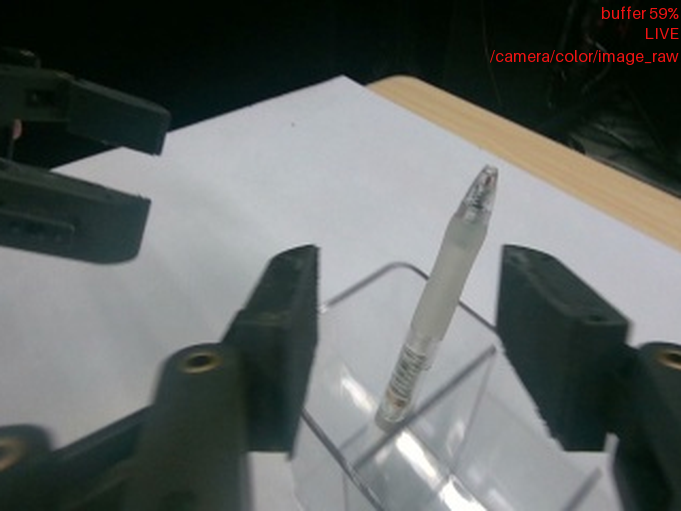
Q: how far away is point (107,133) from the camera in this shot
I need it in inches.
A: 8.6 inches.
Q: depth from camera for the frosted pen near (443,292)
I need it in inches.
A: 4.6 inches.
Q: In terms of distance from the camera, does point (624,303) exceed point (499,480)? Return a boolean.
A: True
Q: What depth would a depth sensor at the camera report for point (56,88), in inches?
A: 7.8 inches.
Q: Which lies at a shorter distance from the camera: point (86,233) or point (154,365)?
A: Point (86,233).
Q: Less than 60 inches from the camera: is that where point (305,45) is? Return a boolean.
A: True
